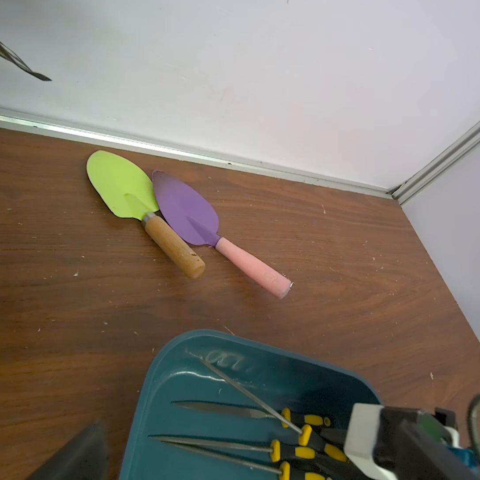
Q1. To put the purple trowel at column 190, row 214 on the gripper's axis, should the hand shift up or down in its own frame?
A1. Down.

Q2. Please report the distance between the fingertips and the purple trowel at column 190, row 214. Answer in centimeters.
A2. 30.9 centimetres.

